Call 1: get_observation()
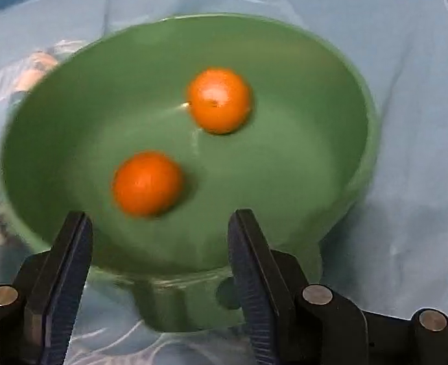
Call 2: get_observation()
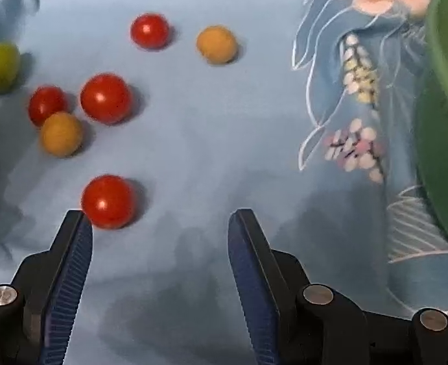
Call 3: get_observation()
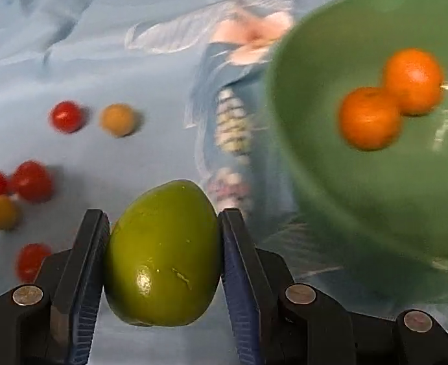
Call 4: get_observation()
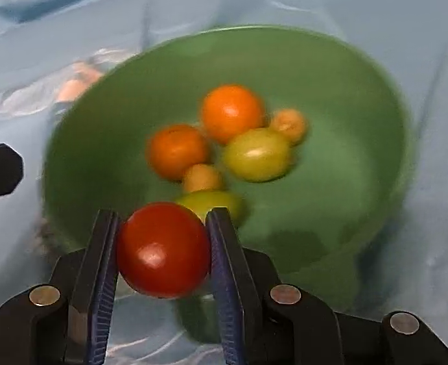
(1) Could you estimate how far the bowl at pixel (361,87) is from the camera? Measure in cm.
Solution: Around 24 cm.
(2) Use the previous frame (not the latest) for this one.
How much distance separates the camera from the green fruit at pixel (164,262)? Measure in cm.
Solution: 10 cm or so.
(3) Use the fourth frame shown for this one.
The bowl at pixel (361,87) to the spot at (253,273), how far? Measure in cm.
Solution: About 18 cm, straight-line.
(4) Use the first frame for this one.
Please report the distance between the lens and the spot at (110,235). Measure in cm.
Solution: That's 24 cm.
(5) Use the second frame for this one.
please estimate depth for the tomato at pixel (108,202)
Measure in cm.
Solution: That's 19 cm.
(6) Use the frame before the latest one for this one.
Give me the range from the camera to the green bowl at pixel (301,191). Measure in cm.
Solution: The green bowl at pixel (301,191) sits about 17 cm away.
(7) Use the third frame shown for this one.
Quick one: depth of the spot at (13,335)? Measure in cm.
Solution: Around 7 cm.
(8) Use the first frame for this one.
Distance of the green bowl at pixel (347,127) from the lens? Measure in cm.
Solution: 22 cm, roughly.
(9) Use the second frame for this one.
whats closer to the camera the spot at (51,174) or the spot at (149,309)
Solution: The spot at (149,309), it seems.
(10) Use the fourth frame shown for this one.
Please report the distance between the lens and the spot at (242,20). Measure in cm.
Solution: Maybe 41 cm.
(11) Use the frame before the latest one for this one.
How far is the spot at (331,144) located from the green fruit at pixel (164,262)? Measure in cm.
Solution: approx 19 cm
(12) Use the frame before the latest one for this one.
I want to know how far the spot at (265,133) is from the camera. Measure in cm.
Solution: It's about 26 cm away.
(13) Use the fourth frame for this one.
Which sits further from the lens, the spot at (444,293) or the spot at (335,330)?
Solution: The spot at (444,293) lies farther out.
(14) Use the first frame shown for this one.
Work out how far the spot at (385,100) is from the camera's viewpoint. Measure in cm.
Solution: I'd estimate 31 cm.
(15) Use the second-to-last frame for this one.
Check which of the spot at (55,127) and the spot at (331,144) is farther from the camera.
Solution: That's the spot at (55,127).
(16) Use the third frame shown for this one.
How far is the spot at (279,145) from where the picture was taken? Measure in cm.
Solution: Close to 17 cm.
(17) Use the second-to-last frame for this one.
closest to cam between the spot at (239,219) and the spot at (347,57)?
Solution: Pretty sure it's the spot at (239,219).
